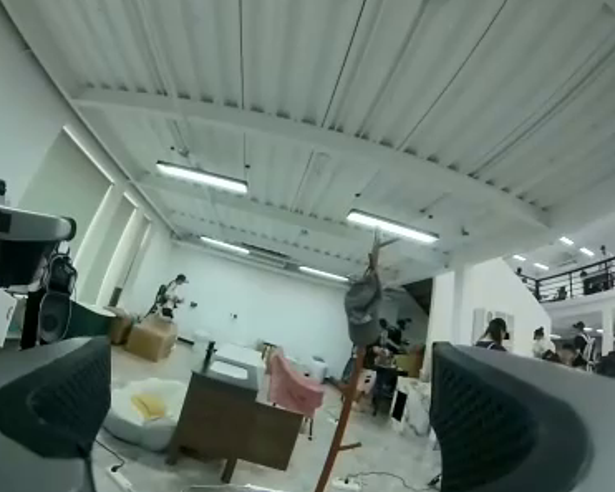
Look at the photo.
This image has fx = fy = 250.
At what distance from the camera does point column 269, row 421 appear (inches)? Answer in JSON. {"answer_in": 61.0}
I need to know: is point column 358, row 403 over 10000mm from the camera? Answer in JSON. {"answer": false}
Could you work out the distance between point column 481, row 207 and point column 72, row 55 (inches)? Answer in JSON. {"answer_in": 185.6}
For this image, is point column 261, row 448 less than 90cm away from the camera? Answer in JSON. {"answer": false}
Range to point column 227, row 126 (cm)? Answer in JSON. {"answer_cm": 197.4}
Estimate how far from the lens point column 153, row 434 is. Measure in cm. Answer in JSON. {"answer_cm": 135.3}
